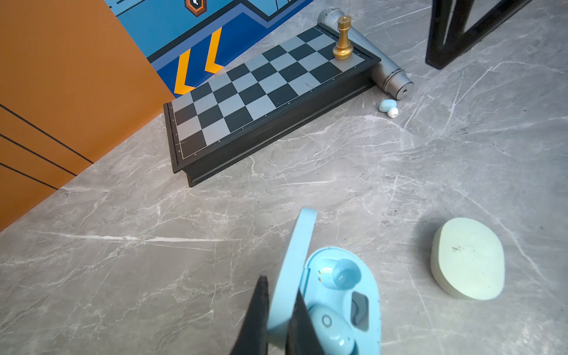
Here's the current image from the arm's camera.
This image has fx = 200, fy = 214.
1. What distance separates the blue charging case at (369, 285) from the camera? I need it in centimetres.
11
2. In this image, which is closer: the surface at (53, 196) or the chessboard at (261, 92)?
chessboard at (261, 92)
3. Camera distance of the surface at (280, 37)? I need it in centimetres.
45
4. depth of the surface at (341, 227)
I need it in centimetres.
21
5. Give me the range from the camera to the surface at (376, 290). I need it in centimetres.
10
